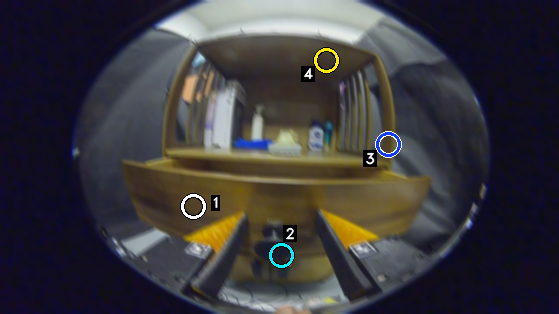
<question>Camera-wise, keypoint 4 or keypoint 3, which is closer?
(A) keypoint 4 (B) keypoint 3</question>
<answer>B</answer>
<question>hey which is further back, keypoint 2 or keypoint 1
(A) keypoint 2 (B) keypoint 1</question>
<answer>B</answer>
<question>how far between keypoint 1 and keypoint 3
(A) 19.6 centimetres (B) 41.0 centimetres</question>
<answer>B</answer>
